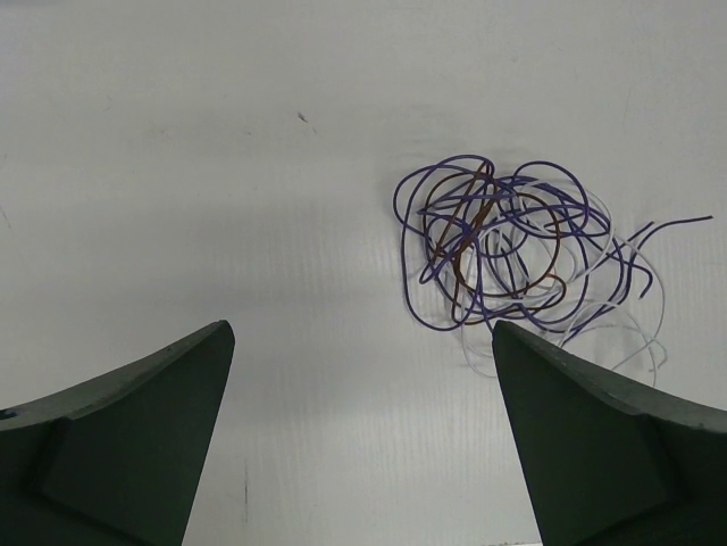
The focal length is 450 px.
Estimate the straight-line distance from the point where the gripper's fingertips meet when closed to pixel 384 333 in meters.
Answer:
0.12

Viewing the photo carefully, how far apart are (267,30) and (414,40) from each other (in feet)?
0.29

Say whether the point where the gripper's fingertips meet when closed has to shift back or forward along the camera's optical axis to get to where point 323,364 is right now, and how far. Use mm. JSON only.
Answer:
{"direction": "forward", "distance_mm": 120}

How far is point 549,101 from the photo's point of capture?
0.27m

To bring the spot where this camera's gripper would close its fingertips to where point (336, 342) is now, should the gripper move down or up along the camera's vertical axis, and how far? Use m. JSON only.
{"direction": "down", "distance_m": 0.021}

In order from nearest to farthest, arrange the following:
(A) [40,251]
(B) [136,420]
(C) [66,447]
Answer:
(C) [66,447] → (B) [136,420] → (A) [40,251]

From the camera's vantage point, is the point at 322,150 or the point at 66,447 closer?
the point at 66,447

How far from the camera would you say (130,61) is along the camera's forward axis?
260 millimetres

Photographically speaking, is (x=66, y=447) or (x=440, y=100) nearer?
(x=66, y=447)

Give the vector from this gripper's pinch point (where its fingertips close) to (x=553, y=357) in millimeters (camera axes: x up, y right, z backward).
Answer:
(-2, 48, 41)

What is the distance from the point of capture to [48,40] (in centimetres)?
25.7

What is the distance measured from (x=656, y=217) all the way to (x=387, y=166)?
0.17m

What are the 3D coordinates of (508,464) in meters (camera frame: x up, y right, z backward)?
(-0.115, 0.089, -0.277)

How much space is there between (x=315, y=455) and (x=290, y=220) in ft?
0.47

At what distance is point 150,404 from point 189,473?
31mm

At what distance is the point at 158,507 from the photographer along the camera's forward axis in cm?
9.8

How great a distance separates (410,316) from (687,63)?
236 mm

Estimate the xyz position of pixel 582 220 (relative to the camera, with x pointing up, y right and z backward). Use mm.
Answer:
(37, 134, -275)

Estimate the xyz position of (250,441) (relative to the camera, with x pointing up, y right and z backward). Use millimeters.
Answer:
(-98, -70, -269)

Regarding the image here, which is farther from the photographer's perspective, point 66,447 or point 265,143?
point 265,143

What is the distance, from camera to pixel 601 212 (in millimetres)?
276

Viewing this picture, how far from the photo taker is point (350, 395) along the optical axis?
27.1cm

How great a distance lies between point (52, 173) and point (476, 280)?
0.26 metres

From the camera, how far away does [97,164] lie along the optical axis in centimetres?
26.0

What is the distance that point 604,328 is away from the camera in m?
0.28

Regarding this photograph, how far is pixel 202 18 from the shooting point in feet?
0.86

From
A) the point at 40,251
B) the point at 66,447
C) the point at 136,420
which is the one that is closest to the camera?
the point at 66,447
